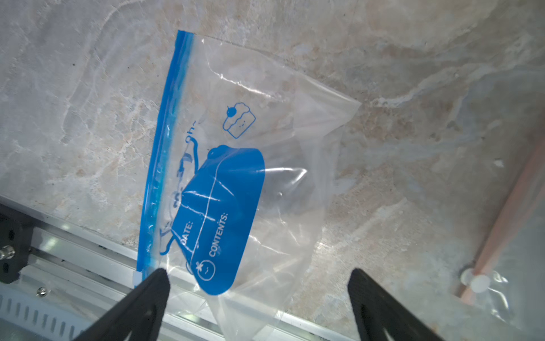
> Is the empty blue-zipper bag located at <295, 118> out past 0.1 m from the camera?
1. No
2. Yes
2. Yes
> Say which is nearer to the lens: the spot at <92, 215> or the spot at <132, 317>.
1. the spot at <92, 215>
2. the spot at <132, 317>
2. the spot at <132, 317>
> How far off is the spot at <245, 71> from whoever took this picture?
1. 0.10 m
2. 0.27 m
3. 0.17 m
3. 0.17 m
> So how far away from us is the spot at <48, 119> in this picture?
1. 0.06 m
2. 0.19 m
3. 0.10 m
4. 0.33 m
2. 0.19 m
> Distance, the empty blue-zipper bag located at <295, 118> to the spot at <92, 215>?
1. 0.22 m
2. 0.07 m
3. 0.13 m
1. 0.22 m
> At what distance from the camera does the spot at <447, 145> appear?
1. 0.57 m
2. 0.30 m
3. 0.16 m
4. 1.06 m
3. 0.16 m
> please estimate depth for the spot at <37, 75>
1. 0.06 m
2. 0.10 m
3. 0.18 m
3. 0.18 m
